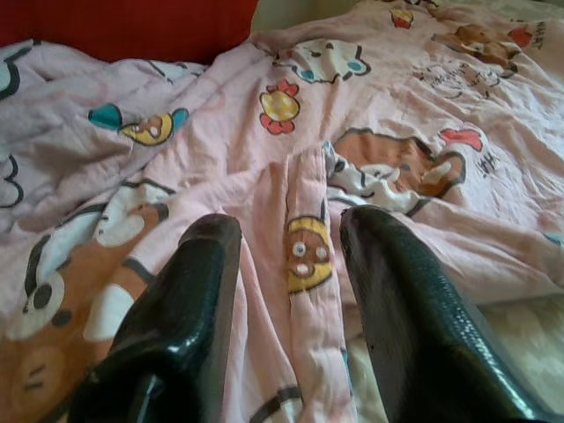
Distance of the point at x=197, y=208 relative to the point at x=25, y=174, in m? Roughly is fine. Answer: ~0.19 m
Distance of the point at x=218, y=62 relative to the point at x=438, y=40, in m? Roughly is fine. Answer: ~0.52 m
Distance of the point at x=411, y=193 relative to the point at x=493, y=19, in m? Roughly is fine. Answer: ~0.74 m
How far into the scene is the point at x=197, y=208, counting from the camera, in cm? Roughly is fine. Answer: ~34 cm
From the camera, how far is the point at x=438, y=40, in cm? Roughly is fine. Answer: ~79 cm
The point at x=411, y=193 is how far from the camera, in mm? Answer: ~409 mm
